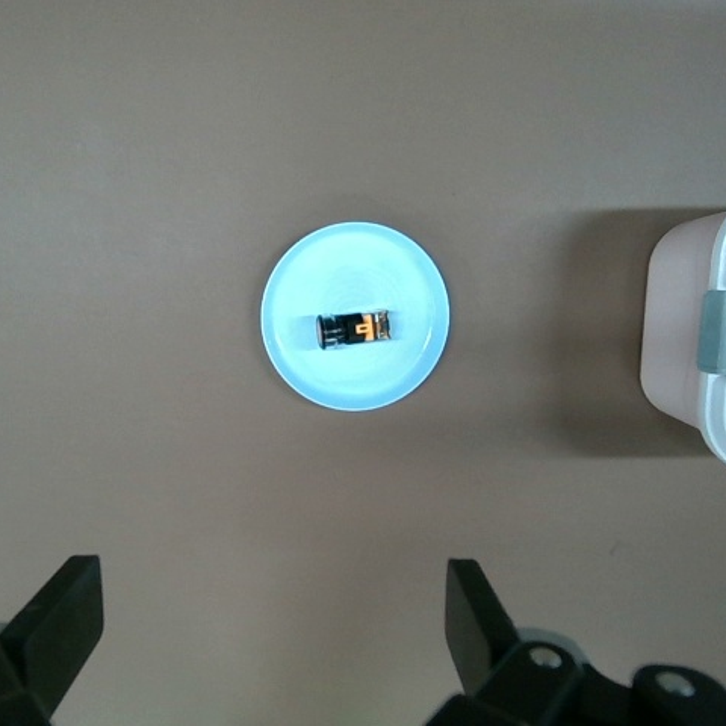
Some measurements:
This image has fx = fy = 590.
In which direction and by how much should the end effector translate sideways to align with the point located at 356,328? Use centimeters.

Right: 5.3 cm

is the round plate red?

No, it's light blue.

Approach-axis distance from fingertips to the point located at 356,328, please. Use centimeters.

40.2 cm

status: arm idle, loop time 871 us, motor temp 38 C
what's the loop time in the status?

871 us

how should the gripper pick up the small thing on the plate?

Close the jaws gently across its narrow sides and lift straight up so the plate doesn't shift.

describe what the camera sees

A light blue round plate holding a small black and orange cylindrical part sits on a plain grey-brown surface, with a pale container with a blue-grey clip at the right edge and black gripper fingers at the bottom.

